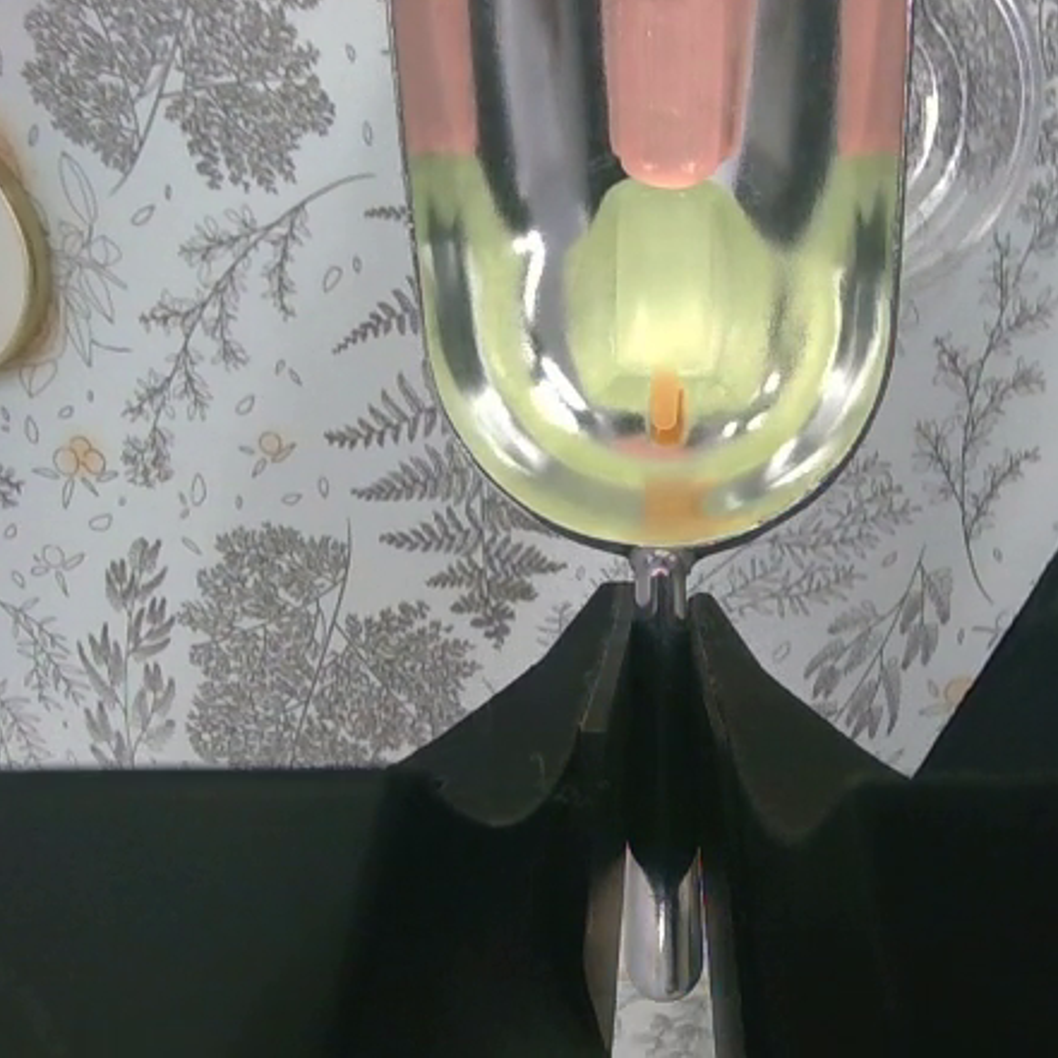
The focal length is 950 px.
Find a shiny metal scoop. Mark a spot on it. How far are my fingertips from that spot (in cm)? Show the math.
Where the fingertips would meet: at (656, 605), depth ≈ 14.9 cm
Shiny metal scoop: at (653, 97), depth ≈ 10.1 cm
Forward = object depth - fingertip depth = 10.1 - 14.9 = -4.8 cm
Right of the fingertips ≈ 0.0 cm
Down from the fingertips ≈ -6.0 cm
Total distance = √(forward² + right² + down²) = √((-4.8)² + 0.0² + (-6.0)²) = 7.7 cm
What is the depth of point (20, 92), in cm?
27.0
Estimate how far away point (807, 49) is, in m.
0.10
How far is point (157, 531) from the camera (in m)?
0.32
